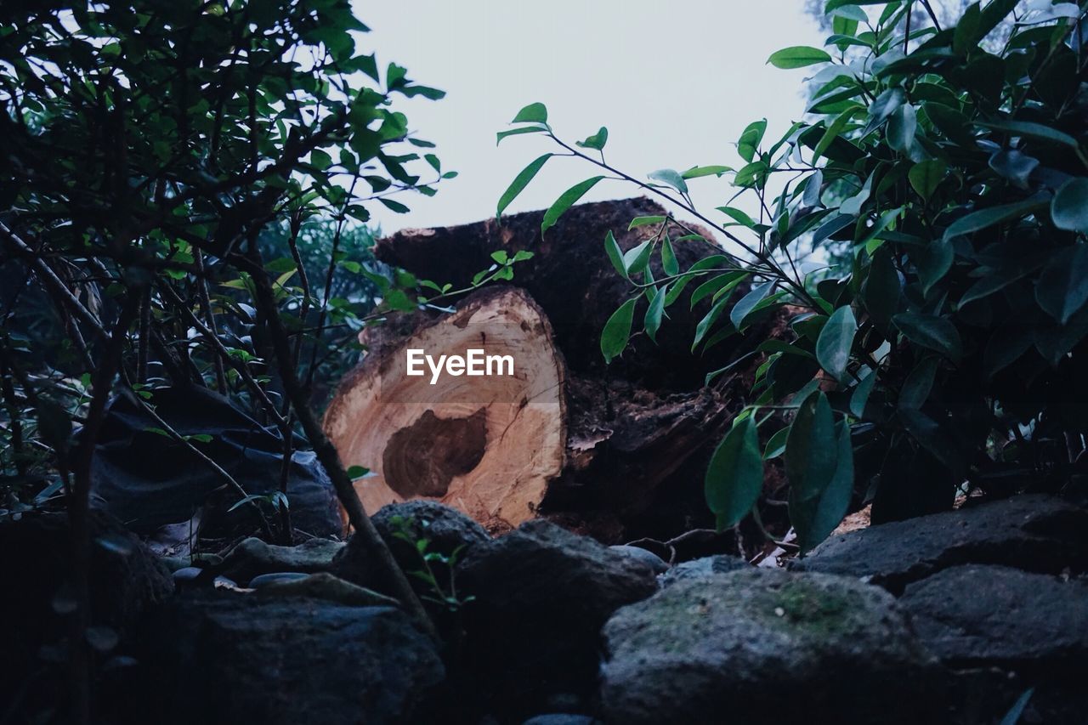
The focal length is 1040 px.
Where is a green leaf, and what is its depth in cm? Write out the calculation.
Pixel: (811, 464)
Edges: (804, 549), (816, 391)
Apparent span = sqrt((816 - 804)^2 + (549 - 391)^2) = 158 px
Real span: about 13.4 cm
Distance from the camera = focal length * real span / apparent span = 1040 * 13.4 / 158 = 88.2 cm
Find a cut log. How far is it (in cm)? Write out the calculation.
Pixel: (551, 392)
Edges: (329, 408), (756, 359)
Apparent span = sqrt((756 - 329)^2 + (408 - 359)^2) = 430 px
Real span: about 66.0 cm
Distance from the camera = focal length * real span / apparent span = 1040 * 66.0 / 430 = 159.6 cm
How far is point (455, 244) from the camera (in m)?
1.71
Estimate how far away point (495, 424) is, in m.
1.56
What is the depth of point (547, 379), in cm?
153.1
